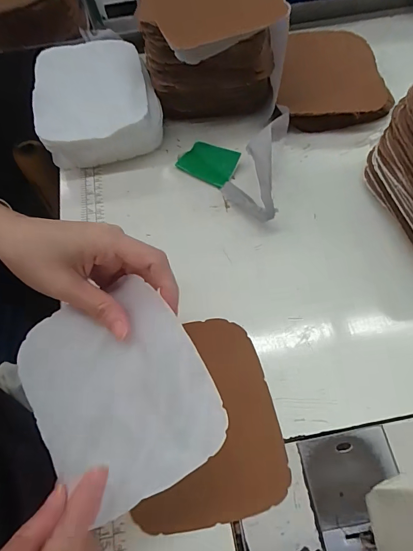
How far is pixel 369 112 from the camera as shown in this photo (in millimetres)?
408

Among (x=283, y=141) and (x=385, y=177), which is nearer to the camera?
(x=385, y=177)

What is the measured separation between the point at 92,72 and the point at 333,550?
473mm

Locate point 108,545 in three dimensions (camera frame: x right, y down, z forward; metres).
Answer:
(-0.065, 0.179, 0.253)

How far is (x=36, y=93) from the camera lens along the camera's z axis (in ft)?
1.30

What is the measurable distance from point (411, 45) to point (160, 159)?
1.238 feet

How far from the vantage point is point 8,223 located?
0.888 ft

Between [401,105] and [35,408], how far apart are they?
38.1cm

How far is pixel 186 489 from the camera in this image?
26.2 centimetres

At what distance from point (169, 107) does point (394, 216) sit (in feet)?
0.87

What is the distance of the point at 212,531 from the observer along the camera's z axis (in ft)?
0.83

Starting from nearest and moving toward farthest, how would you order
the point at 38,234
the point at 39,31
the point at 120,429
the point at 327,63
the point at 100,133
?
the point at 120,429 → the point at 38,234 → the point at 100,133 → the point at 327,63 → the point at 39,31

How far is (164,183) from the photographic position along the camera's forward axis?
0.40 metres

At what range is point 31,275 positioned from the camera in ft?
0.83

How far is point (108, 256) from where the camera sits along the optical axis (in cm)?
25.1

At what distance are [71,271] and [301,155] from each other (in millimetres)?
282

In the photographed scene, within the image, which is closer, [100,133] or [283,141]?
[100,133]

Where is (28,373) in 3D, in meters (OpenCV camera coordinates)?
(-0.121, 0.067, 0.258)

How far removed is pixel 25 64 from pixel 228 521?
55.1cm

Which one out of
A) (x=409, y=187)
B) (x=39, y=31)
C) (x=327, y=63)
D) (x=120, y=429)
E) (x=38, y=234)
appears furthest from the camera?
(x=39, y=31)

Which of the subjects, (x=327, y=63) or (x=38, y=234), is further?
(x=327, y=63)

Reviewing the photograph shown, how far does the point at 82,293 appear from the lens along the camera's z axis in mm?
252

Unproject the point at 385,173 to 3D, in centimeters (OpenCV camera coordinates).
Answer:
(16.6, -9.4, 35.0)
